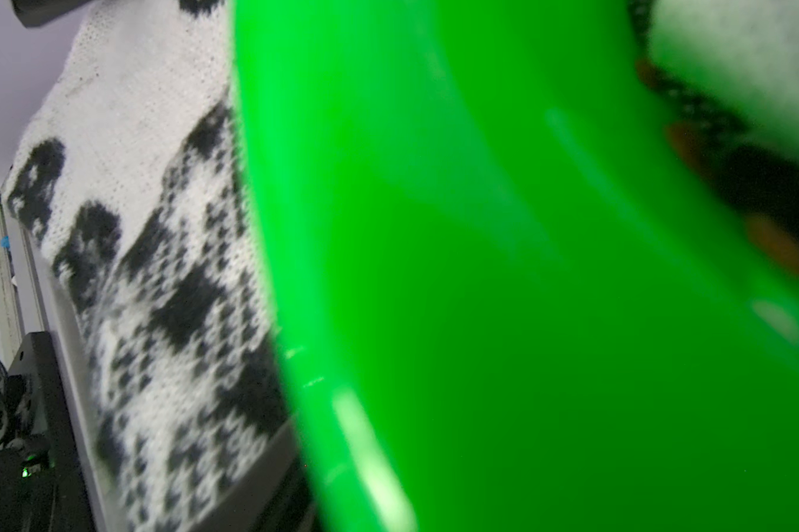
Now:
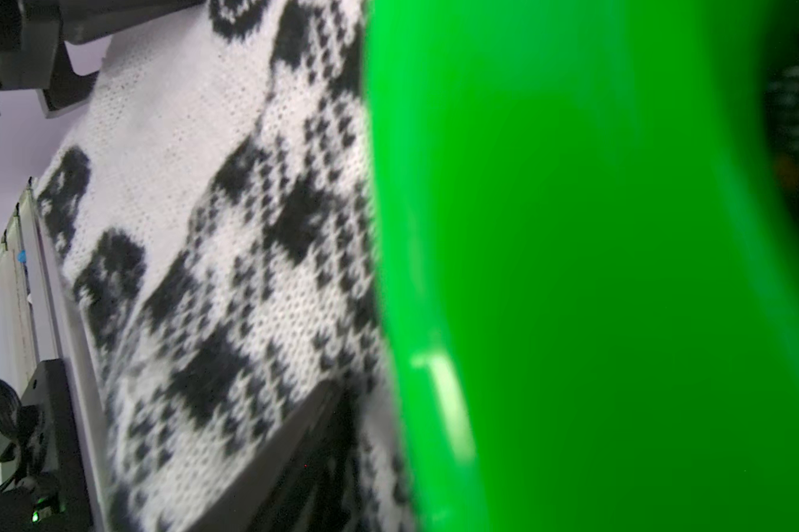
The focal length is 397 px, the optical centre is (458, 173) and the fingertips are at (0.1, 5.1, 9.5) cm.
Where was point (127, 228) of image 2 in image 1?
[103, 198]
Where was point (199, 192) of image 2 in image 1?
[171, 154]
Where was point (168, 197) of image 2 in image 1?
[141, 164]
